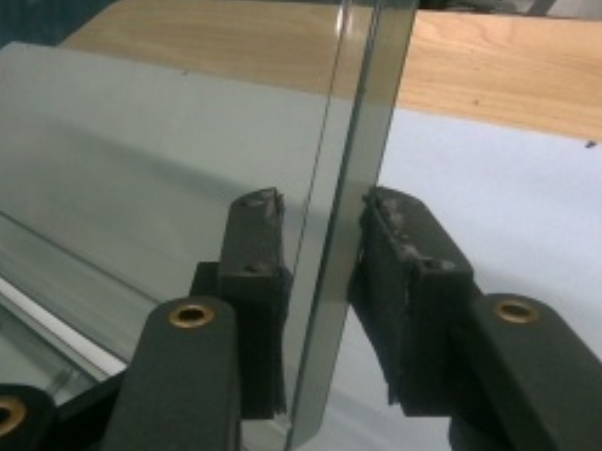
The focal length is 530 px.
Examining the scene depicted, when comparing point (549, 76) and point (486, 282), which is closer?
point (486, 282)

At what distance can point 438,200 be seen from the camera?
18.3 cm

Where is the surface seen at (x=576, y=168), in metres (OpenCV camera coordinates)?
(0.090, -0.018, 0.175)

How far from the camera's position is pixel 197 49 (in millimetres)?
139

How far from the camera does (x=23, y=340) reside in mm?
190

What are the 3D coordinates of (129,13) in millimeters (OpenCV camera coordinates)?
(-50, -62, 156)

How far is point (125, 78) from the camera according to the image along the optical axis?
15.9 centimetres

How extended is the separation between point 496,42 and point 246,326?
237 mm

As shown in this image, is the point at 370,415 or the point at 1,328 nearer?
the point at 370,415

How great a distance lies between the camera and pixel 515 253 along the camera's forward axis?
0.528 ft

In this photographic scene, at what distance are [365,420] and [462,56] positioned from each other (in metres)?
0.195

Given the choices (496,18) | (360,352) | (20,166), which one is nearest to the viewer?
(360,352)

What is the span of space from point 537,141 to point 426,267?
13.2 centimetres

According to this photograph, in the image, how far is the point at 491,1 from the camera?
1.418 m

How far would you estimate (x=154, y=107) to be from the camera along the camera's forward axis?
5.96 inches

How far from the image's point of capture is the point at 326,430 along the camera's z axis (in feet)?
0.464

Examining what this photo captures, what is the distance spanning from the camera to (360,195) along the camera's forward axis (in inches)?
3.93

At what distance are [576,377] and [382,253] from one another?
0.037 metres

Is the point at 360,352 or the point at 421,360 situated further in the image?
the point at 360,352

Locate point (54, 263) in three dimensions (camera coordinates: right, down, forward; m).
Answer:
(-0.085, 0.013, 0.177)

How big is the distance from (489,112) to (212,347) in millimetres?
202

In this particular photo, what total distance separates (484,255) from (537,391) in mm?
109

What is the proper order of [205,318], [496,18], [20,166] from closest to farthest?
[205,318], [20,166], [496,18]
